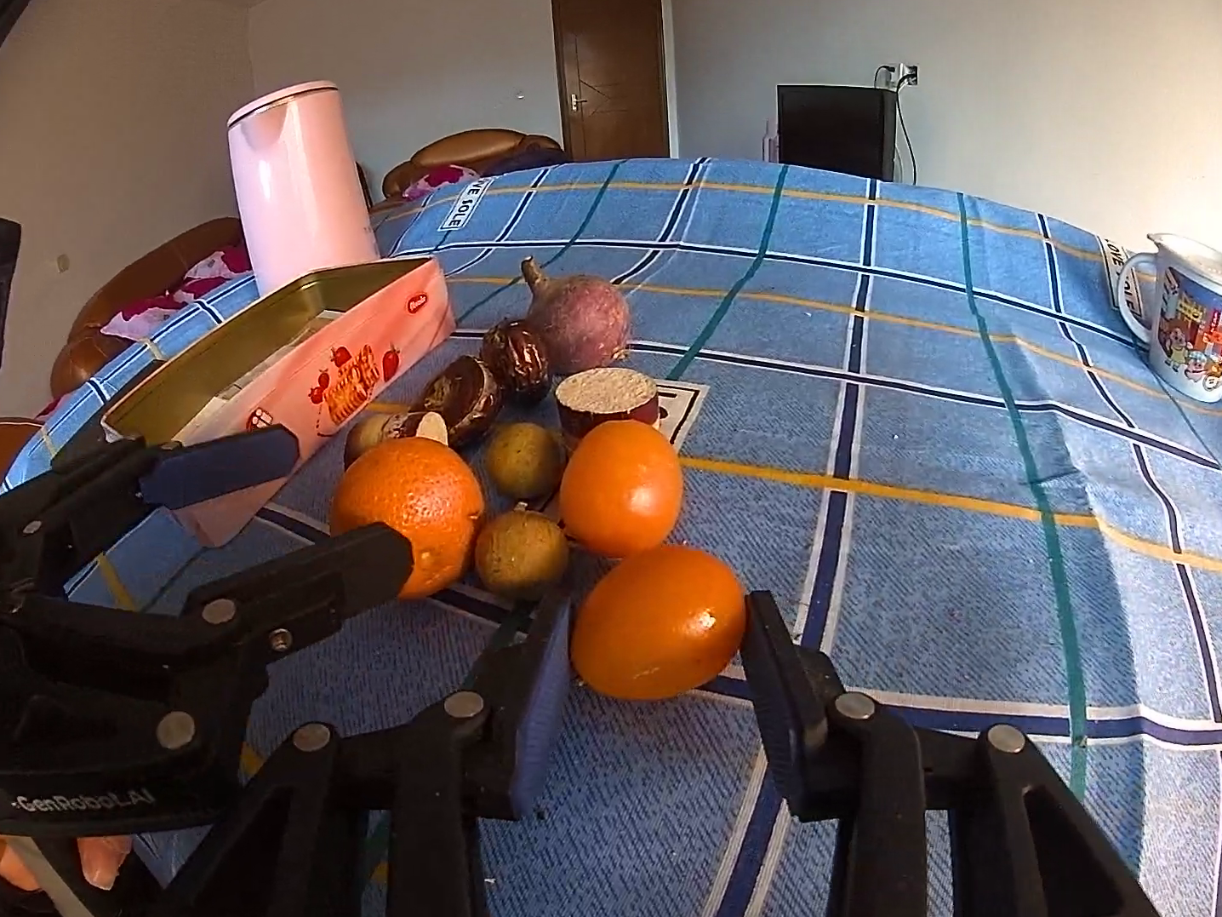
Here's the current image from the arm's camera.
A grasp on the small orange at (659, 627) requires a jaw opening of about 4cm.
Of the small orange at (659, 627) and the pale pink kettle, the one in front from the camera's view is the small orange.
